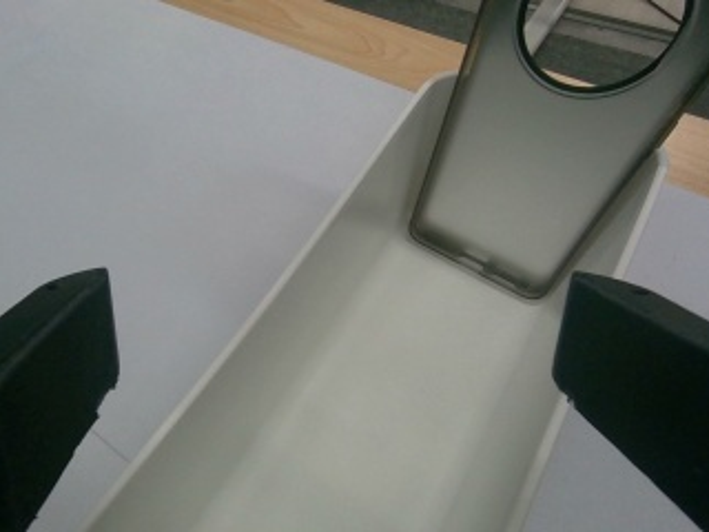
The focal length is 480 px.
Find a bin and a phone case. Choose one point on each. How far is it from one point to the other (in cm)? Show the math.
Bin: at (286, 291), depth ≈ 17.1 cm
Phone case: at (532, 167), depth ≈ 21.3 cm
Offset in the image plane ≈ 12.1 cm
Depth offset = 21.3 − 17.1 = 4.2 cm
Total distance = √(offset in the image plane² + depth offset²) = √(12.1² + 4.2²) = 12.8 cm
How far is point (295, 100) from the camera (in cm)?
35.2
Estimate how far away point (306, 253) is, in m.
0.17
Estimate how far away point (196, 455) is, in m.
0.17
